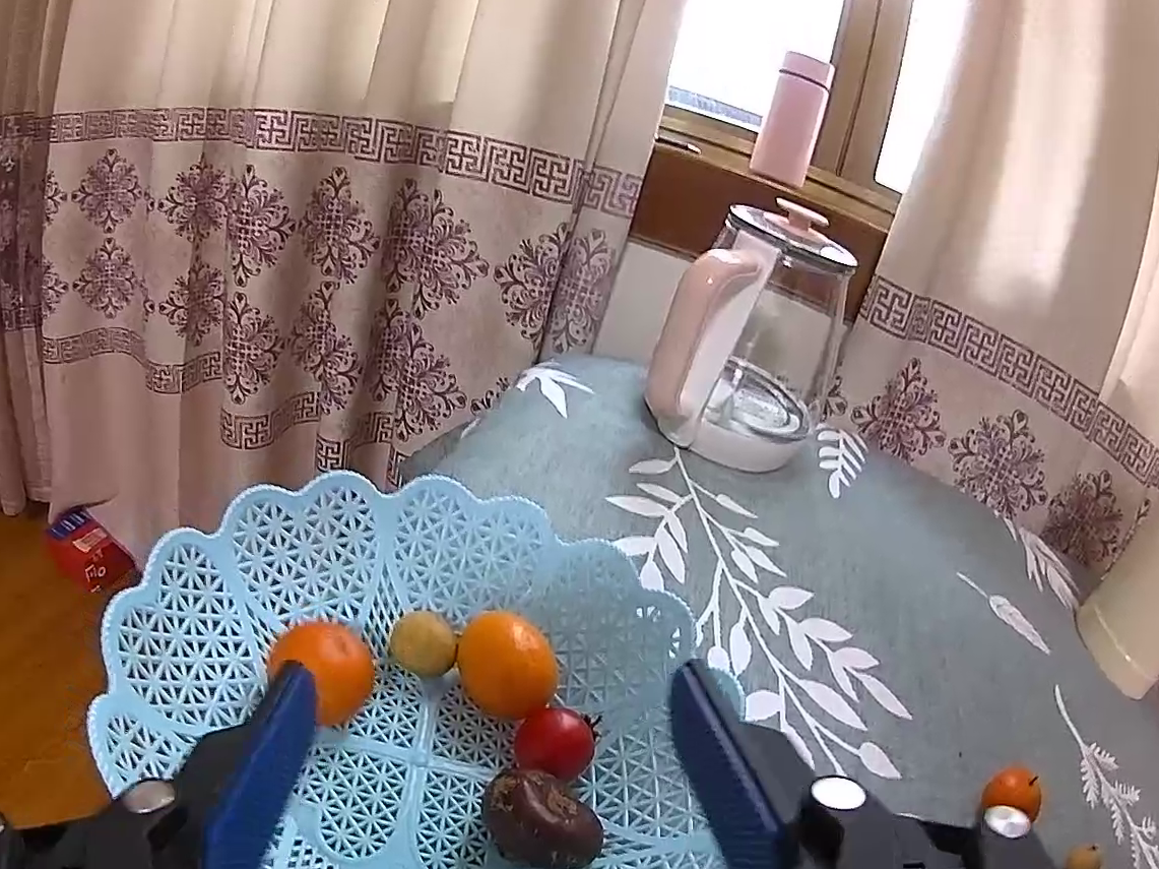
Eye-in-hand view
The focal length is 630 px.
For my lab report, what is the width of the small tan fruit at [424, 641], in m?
About 0.027 m
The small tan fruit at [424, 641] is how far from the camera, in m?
About 0.244 m
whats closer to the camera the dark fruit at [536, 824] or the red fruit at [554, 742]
The dark fruit
